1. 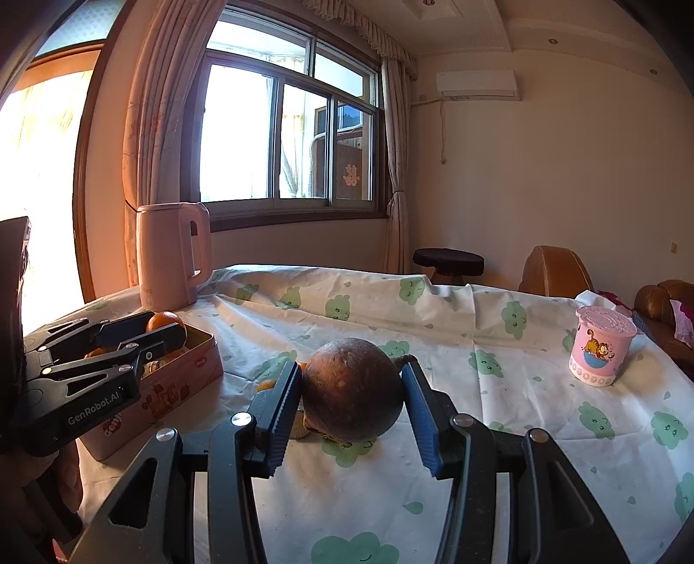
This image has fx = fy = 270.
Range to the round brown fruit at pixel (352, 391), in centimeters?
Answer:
10 cm
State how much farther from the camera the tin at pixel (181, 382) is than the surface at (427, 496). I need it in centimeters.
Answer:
8 cm
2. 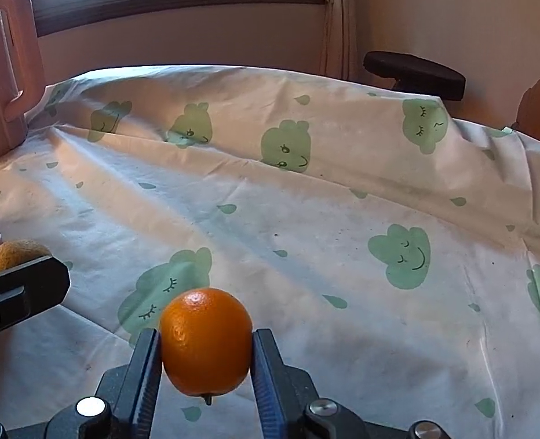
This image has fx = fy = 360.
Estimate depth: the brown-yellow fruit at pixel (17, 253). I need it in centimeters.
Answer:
11 cm
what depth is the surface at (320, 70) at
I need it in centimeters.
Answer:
216 cm
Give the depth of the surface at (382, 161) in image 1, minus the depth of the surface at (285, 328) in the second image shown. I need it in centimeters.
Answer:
202 cm
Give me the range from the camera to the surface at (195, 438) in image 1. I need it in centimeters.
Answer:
7 cm
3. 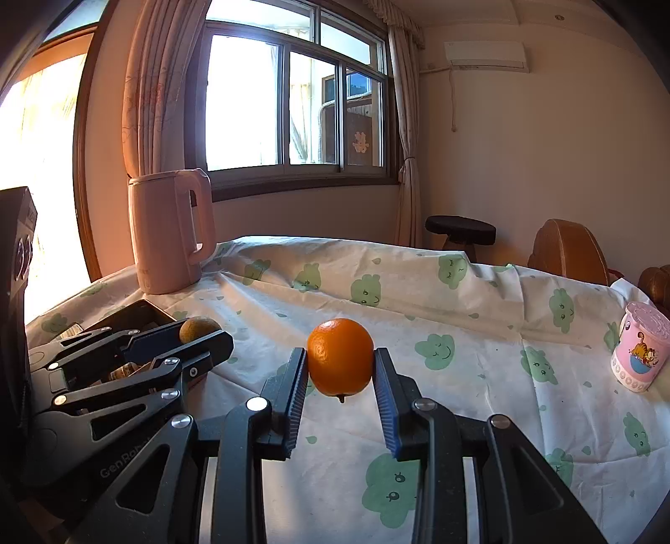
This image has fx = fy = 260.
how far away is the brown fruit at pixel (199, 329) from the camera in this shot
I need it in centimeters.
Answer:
14 cm
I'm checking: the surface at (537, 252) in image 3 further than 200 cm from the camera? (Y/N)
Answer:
N
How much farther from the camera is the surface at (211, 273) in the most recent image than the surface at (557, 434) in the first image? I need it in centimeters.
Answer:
27 cm
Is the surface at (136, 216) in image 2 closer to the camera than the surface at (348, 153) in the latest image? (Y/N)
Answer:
Y
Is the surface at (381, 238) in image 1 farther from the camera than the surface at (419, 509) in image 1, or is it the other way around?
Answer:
the surface at (381, 238) in image 1
